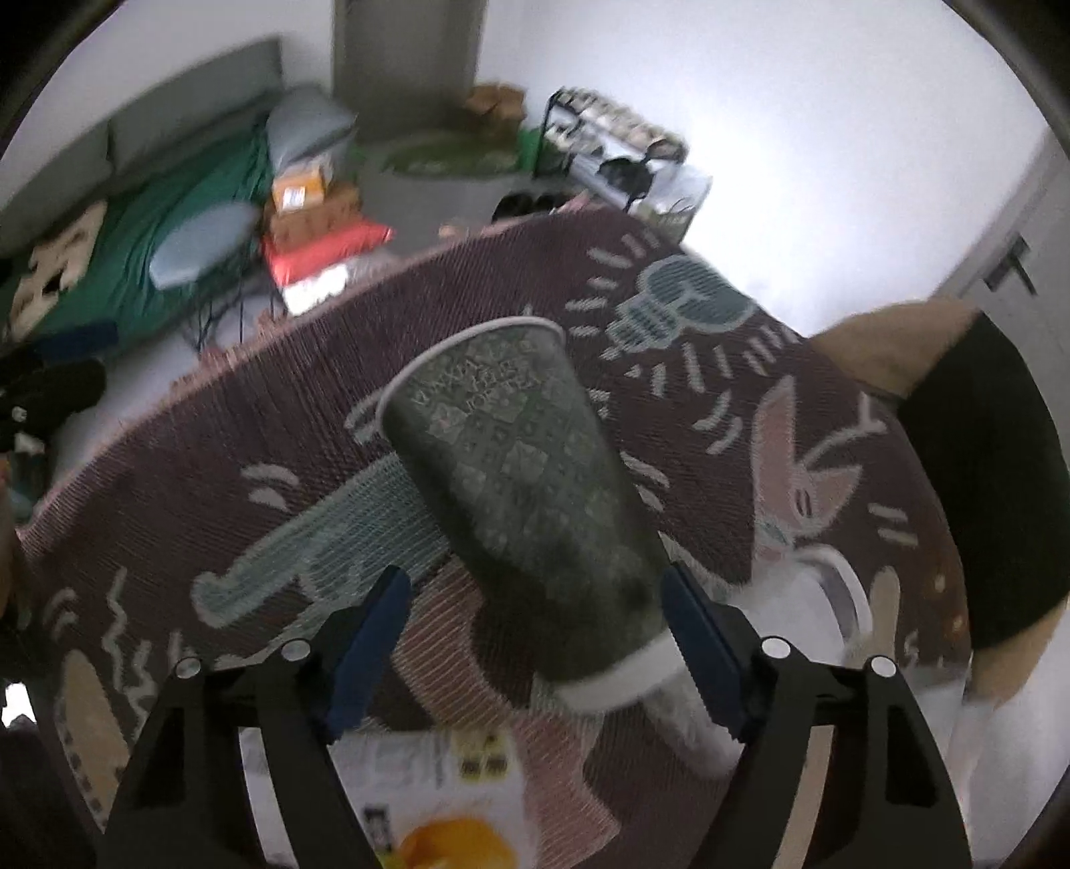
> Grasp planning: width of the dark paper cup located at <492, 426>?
0.064 meters
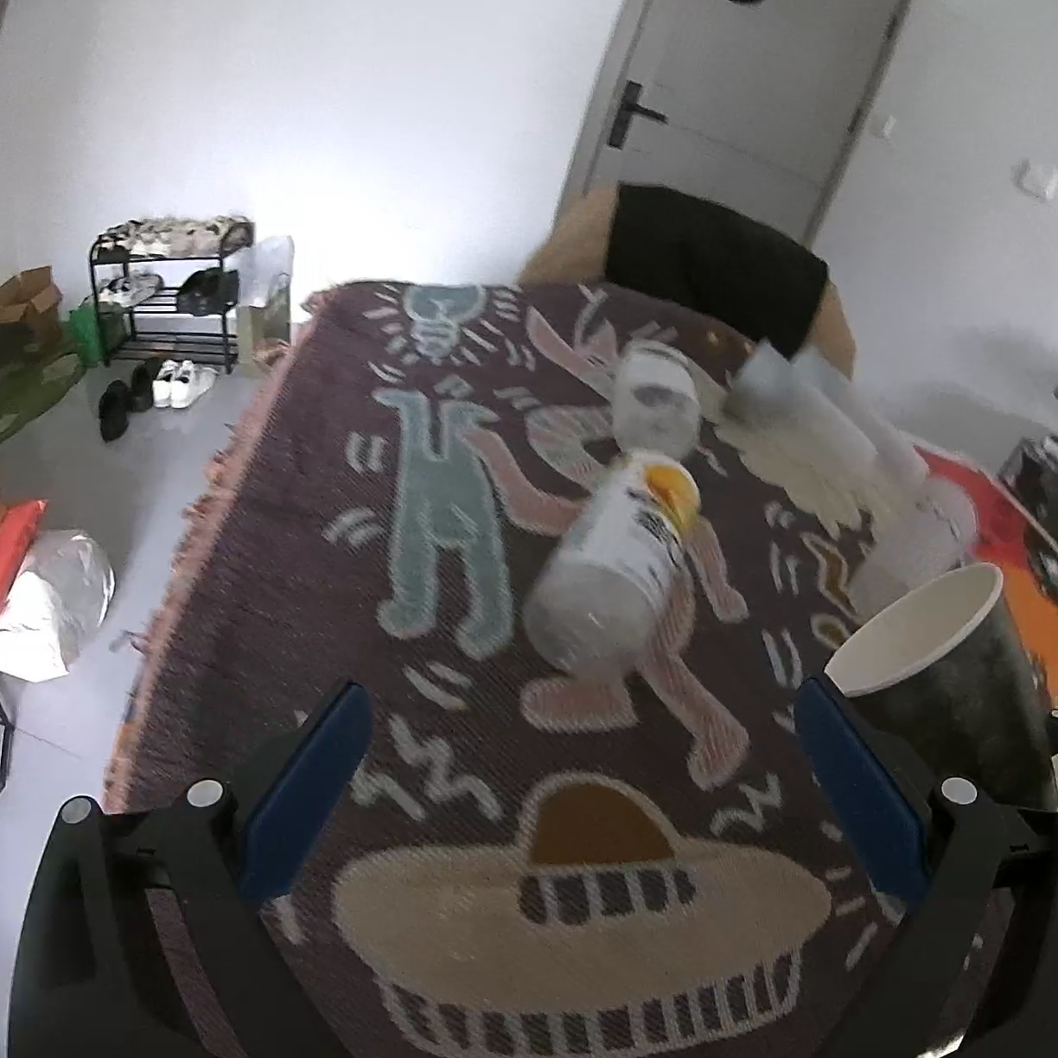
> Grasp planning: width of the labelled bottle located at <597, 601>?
0.059 meters
